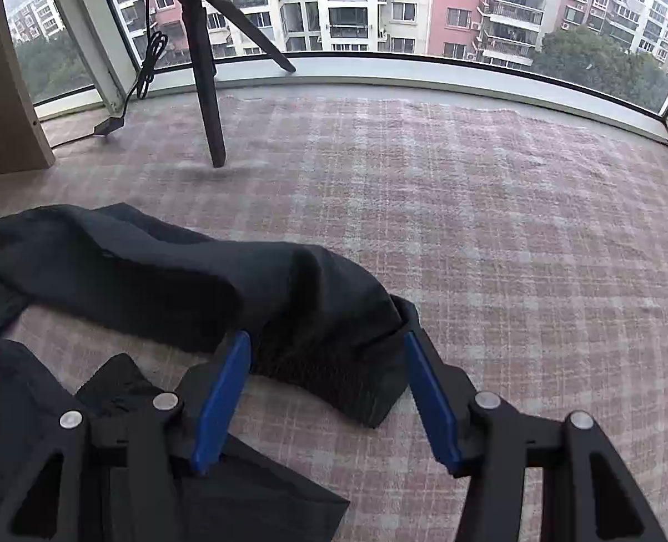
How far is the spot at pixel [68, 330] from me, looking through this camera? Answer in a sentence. It's roughly 24.3 cm from the lens.
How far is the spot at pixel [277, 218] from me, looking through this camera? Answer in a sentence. It's roughly 28.8 cm from the lens.
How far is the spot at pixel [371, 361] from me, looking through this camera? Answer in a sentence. It's roughly 21.3 cm from the lens.
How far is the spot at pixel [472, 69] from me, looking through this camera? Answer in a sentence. It's roughly 36.4 cm from the lens.
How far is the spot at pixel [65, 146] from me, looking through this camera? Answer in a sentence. It's roughly 36.1 cm from the lens.
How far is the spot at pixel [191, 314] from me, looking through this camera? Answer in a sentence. It's roughly 22.8 cm from the lens.
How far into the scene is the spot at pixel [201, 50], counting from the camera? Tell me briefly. 24.5 cm.
